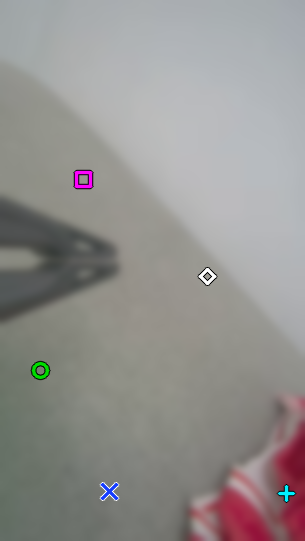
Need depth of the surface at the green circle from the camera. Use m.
roughly 0.152 m
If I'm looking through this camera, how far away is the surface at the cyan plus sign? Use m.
roughly 0.146 m
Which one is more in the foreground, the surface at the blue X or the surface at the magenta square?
the surface at the blue X
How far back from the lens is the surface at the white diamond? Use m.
roughly 0.324 m
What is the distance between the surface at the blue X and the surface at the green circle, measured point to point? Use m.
roughly 0.070 m
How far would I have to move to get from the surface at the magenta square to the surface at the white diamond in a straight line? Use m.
roughly 0.193 m
